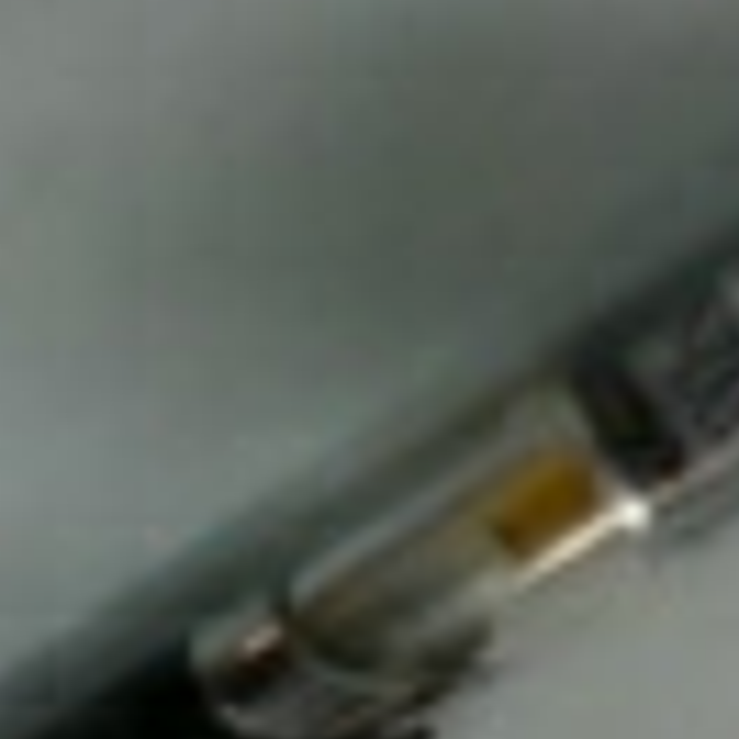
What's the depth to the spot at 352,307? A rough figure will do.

10 centimeters

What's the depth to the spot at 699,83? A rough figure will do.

9 centimeters

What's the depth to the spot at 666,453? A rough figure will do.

9 centimeters

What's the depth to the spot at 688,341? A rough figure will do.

9 centimeters

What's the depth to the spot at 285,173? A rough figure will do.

9 centimeters

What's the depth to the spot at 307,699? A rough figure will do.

9 centimeters

